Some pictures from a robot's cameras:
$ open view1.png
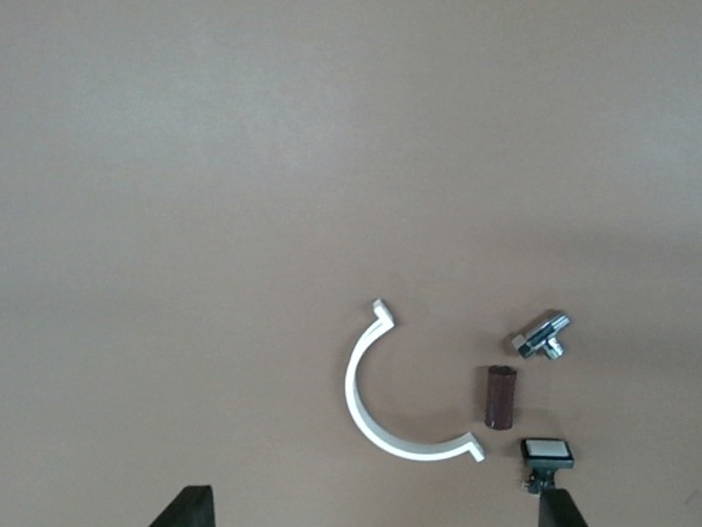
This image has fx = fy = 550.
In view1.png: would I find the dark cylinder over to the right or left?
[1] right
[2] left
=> 1
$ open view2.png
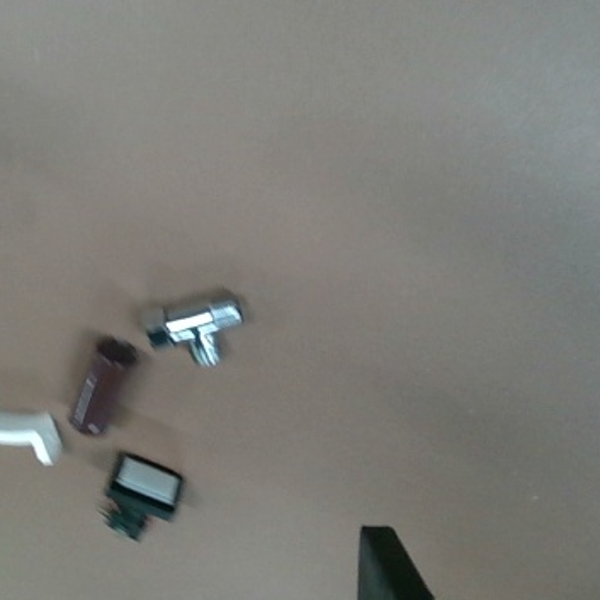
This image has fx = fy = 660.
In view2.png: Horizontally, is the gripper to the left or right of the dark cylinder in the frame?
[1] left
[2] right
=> 2
